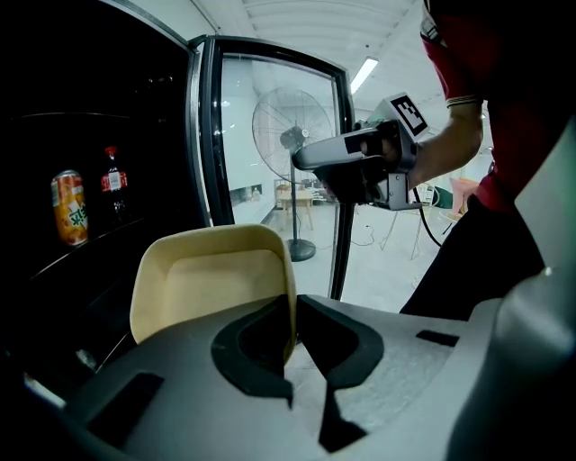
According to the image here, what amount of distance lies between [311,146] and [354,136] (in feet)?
0.166

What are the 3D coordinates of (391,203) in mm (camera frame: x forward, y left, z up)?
(152, -135, 35)

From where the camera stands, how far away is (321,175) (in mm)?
174

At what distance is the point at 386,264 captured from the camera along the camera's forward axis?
1074 millimetres

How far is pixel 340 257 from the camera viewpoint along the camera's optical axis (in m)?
0.470

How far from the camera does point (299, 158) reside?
0.466ft

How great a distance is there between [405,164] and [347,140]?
78mm

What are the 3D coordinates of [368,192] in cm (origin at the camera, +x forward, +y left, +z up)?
(17.8, -11.7, 5.6)

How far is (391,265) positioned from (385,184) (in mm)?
1273

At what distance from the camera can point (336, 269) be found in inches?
19.30

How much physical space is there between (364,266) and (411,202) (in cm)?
113.2

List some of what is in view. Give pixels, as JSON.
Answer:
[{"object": "orange can", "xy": [69, 208]}, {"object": "container", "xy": [212, 275]}, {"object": "standing fan", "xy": [291, 144]}, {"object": "cola bottle", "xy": [112, 180]}, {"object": "open glass door", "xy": [270, 153]}]

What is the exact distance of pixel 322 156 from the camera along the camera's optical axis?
0.136 metres

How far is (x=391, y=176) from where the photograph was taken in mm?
142

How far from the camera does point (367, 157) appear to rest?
0.447 ft
